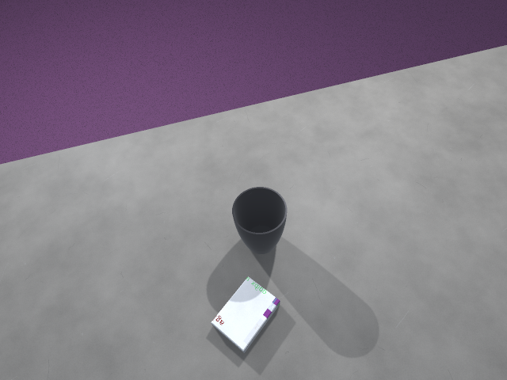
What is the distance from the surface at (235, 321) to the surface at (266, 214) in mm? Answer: Approximately 114 millimetres
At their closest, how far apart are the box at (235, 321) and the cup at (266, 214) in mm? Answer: Approximately 27 millimetres
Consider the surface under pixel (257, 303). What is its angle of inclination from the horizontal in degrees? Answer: Approximately 0°
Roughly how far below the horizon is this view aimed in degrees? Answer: Approximately 56°
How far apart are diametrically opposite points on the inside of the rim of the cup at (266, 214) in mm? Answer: Approximately 49 millimetres
